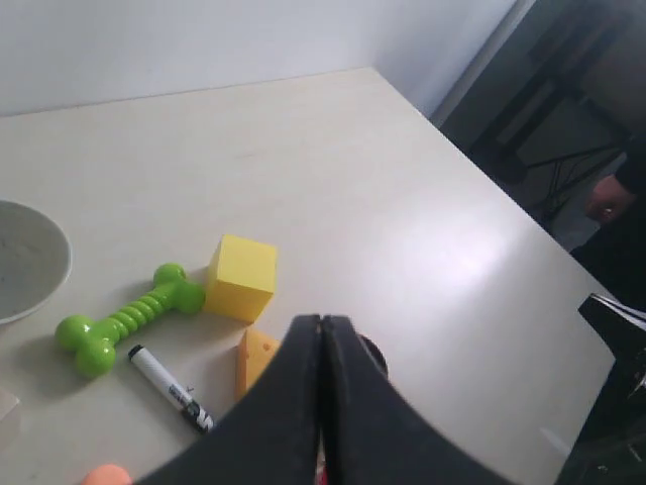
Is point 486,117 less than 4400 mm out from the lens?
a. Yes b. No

a. Yes

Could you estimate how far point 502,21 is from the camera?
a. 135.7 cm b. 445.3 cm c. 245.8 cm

a. 135.7 cm

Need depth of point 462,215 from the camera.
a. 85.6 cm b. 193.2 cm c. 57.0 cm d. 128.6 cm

a. 85.6 cm

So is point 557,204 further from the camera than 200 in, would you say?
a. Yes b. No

b. No

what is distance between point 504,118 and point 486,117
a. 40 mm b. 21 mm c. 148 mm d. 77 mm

d. 77 mm

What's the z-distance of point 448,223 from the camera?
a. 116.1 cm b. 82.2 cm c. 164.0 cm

b. 82.2 cm

